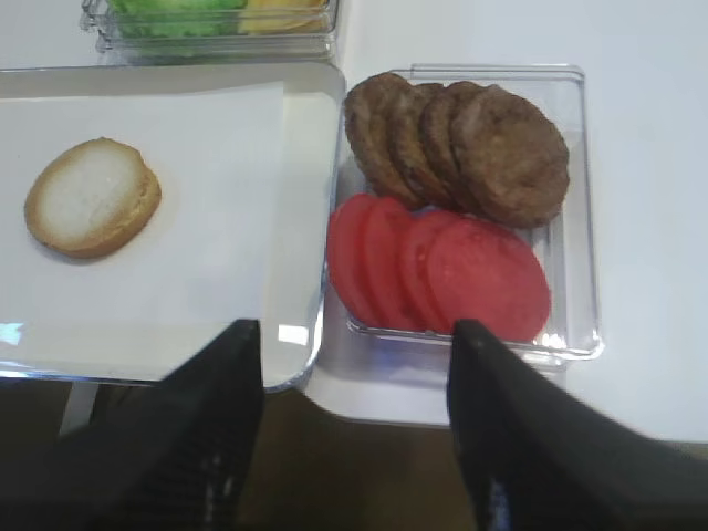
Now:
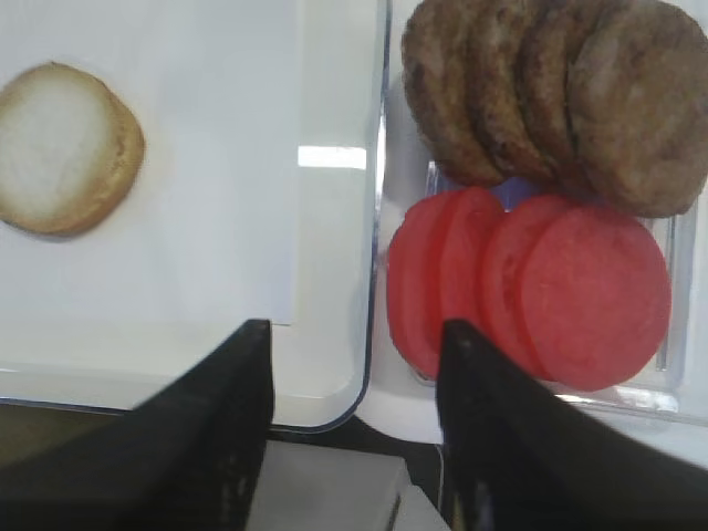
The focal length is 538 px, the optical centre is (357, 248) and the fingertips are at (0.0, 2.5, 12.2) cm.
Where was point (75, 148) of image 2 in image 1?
[109, 192]
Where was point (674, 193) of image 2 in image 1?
[533, 207]
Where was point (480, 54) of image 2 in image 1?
[394, 113]
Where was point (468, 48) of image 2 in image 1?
[388, 112]
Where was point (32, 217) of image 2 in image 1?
[66, 239]
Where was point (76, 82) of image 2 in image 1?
[117, 149]
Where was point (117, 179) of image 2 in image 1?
[138, 213]
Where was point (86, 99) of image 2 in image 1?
[122, 160]
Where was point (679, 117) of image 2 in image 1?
[533, 162]
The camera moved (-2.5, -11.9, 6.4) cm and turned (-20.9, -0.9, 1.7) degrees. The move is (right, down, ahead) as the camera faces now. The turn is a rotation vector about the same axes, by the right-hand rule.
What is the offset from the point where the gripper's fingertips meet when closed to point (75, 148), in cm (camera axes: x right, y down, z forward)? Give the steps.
In image 1: (109, 192)
Lens distortion: small
Without the rotation = (109, 192) rotated by (20.9, 0.9, -1.7) degrees = (88, -14)
Parallax in y = -14 - 148 = -162 px
Pixels from centre = -14 - 248 = -262 px
Depth = (focal length * move down - pixels from centre * move ahead) / parallax = (538 * (-11.9) - (-262) * 6.4) / (-162) = (-6402.2 - (-1676.8)) / (-162) = -4725.4 / (-162) = 29.2 cm
Right of the camera ≈ -15.1 cm
Down from the camera ≈ -5.3 cm
Offset = (right, down, depth) - fingertips = (-15.1, -5.3, 29.2) - (0.0, 2.5, 12.2) = (-15.1, -7.8, 17.0) cm
Is that point where the fingertips would close? no
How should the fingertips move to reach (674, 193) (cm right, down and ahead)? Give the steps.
In image 1: (533, 207)
Lens distortion: small
Without the rotation = (533, 207) rotated by (20.9, 0.9, -1.7) degrees = (557, -13)
Parallax in y = -13 - 193 = -206 px
Pixels from centre = -13 - 248 = -261 px
Depth = (focal length * move down - pixels from centre * move ahead) / parallax = (538 * (-11.9) - (-261) * 6.4) / (-206) = (-6402.2 - (-1670.4)) / (-206) = -4731.8 / (-206) = 23.0 cm
Right of the camera ≈ 13.4 cm
Down from the camera ≈ -2.4 cm
Offset = (right, down, depth) - fingertips = (13.4, -2.4, 23.0) - (0.0, 2.5, 12.2) = (13.4, -4.9, 10.8) cm
Is that point where the fingertips would close? no
